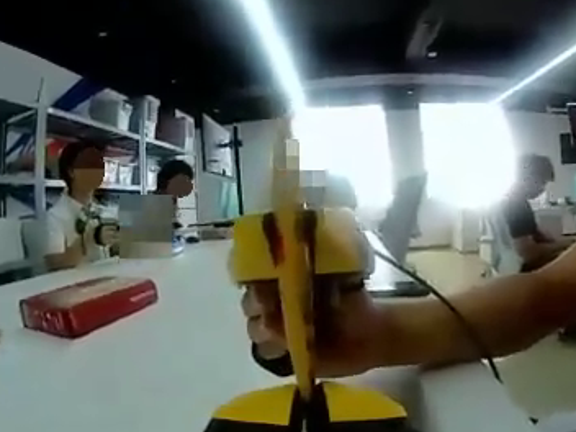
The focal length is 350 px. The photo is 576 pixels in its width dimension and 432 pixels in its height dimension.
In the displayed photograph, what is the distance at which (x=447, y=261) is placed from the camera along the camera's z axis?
421.8cm

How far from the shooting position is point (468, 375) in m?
0.270

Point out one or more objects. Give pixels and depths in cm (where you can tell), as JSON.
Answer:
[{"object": "red box", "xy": [89, 303], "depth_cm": 47.8}, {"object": "coffee pouch", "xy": [301, 303]}]

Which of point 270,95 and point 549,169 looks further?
point 270,95

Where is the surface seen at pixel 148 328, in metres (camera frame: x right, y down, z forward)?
(-0.223, 0.173, 0.492)

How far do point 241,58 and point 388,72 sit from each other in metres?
1.963

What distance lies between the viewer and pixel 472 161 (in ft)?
14.933

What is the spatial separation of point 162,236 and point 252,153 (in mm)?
3902

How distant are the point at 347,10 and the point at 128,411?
12.412ft

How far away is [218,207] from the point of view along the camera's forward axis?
2190mm

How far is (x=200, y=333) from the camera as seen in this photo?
0.468m

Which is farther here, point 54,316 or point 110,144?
point 110,144

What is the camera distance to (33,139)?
7.187ft

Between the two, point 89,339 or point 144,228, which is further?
point 144,228

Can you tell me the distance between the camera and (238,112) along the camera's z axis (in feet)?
17.328

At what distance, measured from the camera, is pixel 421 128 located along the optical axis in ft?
15.553

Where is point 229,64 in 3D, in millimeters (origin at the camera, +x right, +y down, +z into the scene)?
(-791, -1971, 4180)

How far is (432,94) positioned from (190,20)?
3633 mm
